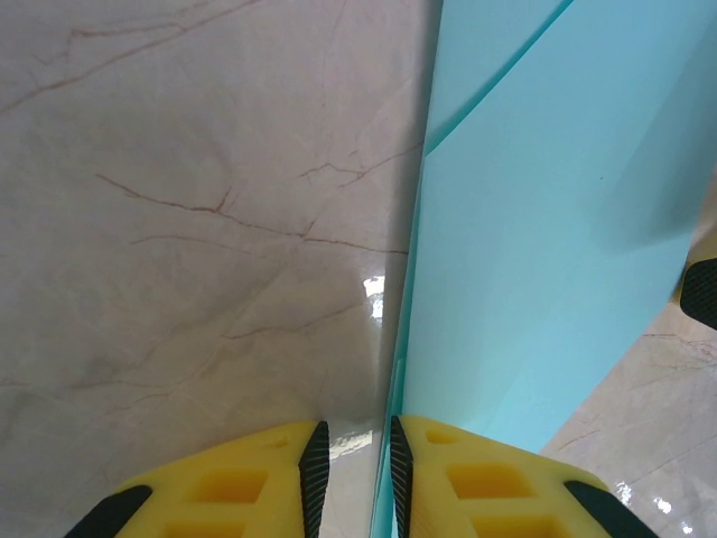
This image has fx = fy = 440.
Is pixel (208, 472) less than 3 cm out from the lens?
No.
